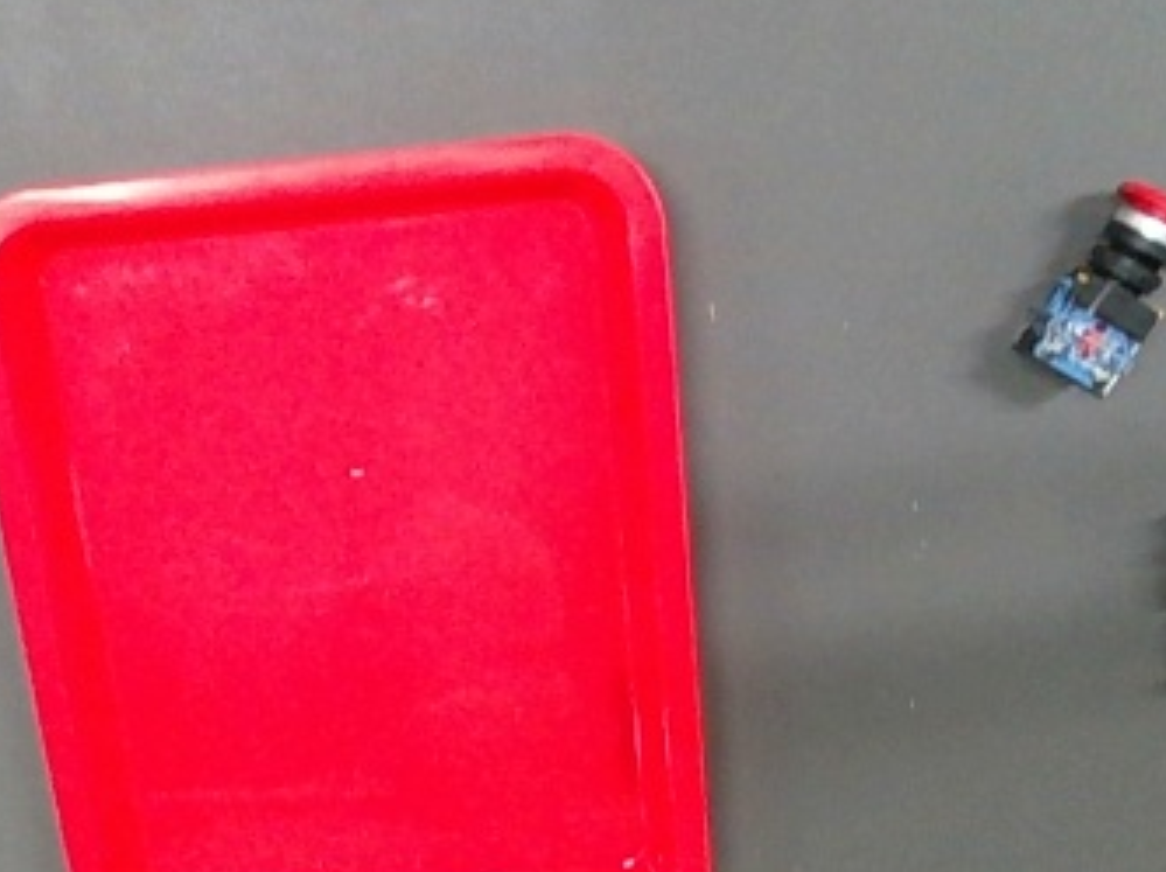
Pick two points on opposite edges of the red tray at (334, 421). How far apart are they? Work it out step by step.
Physical size ≈ 26.8 cm
Edge pixels: (16, 596), (685, 532)
Apparent size = sqrt((685 - 16)^2 + (596 - 532)^2) = 672 px
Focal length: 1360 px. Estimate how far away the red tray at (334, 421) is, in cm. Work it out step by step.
Depth = focal length * physical size / apparent size = 1360 * 26.8 / 672 = 54.2 cm
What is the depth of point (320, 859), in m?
0.591
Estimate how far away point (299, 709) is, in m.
0.573
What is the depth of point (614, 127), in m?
0.519
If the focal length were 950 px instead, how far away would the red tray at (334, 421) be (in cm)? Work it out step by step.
Depth = focal length * physical size / apparent size = 950 * 26.8 / 672 = 37.9 cm
